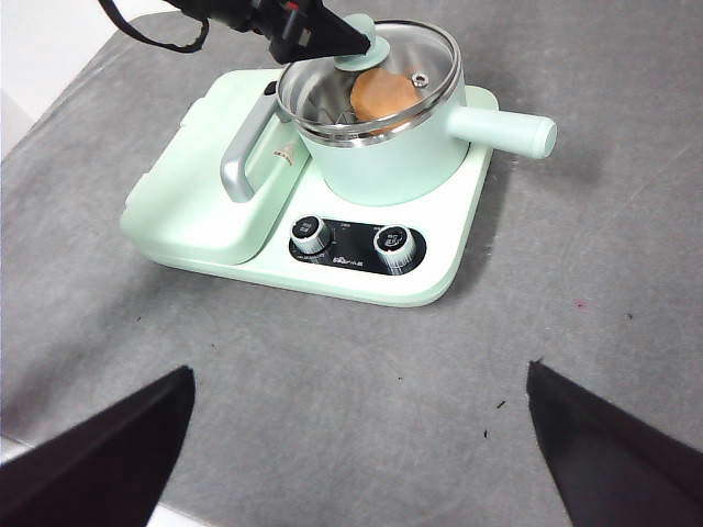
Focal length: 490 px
Query: Along the viewing direction, how far away is the orange-brown potato at (385, 96)? Tell me briefly.
Result: 421 mm or so.
Query: Can you tell how far point (635, 47) is from the camera? Tell me briefly.
Result: Estimated at 558 mm.
Query: I'm wondering how far the mint-green small steamer at (385, 165) is from the orange-brown potato at (385, 96). Tell me briefly.
Result: My estimate is 59 mm.
Query: Is point (63, 164) set back farther from the camera than the mint-green small steamer at (385, 165)?
Result: Yes
Query: If you measured from the camera, would the flat mint-green griddle cover at (199, 187) or point (30, 82) be closer? Tell me briefly.
Result: The flat mint-green griddle cover at (199, 187) is nearer.
Query: Please determine how far apart point (586, 310) and the flat mint-green griddle cover at (199, 187) are. Tell me briefly.
Result: The distance is about 384 mm.
Query: Would you say point (586, 310) is behind point (35, 357), depth-wise, from the camera's view?
Result: No
